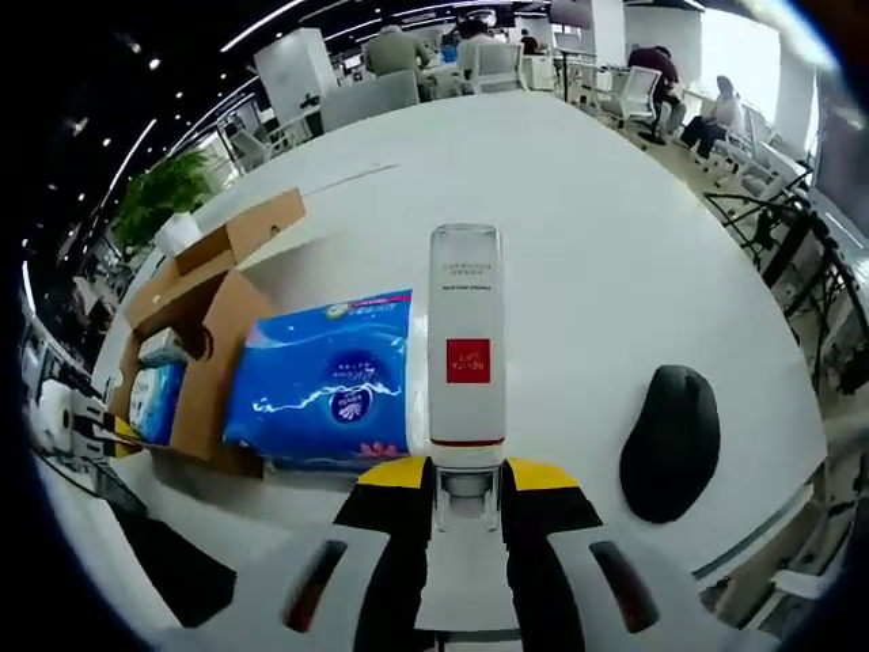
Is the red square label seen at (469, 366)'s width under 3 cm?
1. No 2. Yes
2

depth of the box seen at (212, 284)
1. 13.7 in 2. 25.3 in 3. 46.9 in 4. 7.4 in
4

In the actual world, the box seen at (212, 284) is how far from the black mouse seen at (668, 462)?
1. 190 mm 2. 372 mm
2

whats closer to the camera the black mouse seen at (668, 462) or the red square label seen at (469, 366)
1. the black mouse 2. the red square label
2

